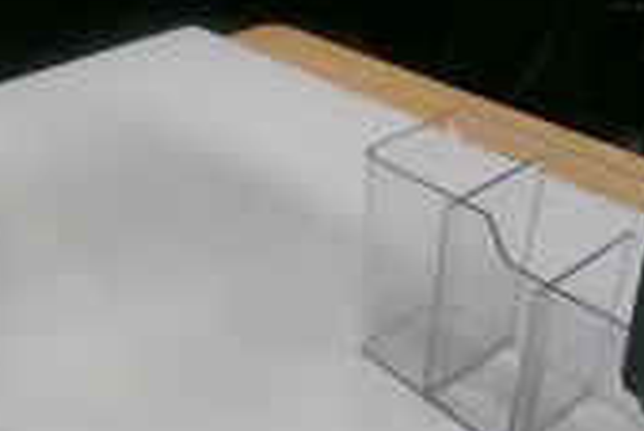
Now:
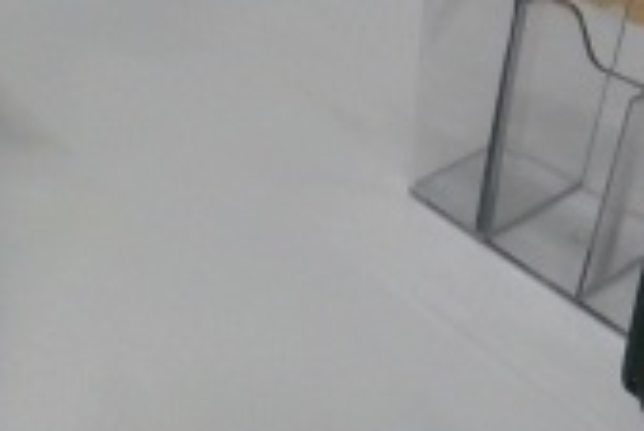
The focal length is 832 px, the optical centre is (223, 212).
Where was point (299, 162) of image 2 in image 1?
[260, 318]
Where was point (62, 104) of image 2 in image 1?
[44, 262]
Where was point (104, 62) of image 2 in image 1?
[82, 218]
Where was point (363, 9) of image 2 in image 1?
[316, 163]
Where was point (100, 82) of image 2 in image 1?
[79, 238]
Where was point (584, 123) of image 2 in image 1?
[501, 305]
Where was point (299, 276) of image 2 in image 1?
out of view
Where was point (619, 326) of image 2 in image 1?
out of view
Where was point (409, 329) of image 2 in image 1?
out of view
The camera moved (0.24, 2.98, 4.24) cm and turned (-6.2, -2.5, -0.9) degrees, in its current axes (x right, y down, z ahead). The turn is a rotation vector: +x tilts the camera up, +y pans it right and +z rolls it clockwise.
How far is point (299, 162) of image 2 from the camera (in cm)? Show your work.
Match in image 1: (260, 318)
Lens distortion: small
With the camera's turn undone = (260, 318) rotated by (6.2, 2.5, 0.9) degrees = (295, 228)
Shift in y = 228 - 162 = 66 px
Pixels from centre = 228 - 212 = 16 px
Depth = (focal length * move down - pixels from centre * move ahead) / shift = (832 * 2.98 - 16 * 4.24) / 66 = (2479.36 - 67.84) / 66 = 2411.52 / 66 = 36.5 cm
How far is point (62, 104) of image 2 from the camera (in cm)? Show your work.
Match in image 1: (44, 262)
Lens distortion: small
With the camera's turn undone = (44, 262) rotated by (6.2, 2.5, 0.9) degrees = (82, 169)
Shift in y = 169 - 104 = 65 px
Pixels from centre = 169 - 212 = -43 px
Depth = (focal length * move down - pixels from centre * move ahead) / shift = (832 * 2.98 - (-43) * 4.24) / 65 = (2479.36 - (-182.32)) / 65 = 2661.68 / 65 = 40.9 cm
